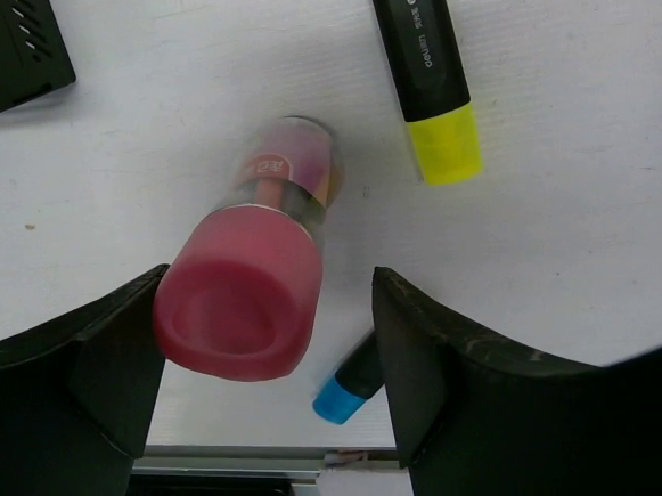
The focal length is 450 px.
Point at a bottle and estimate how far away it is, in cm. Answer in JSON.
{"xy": [235, 305], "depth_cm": 10.9}
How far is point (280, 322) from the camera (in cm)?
10.8
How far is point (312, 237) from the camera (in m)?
0.129
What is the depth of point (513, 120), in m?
0.195
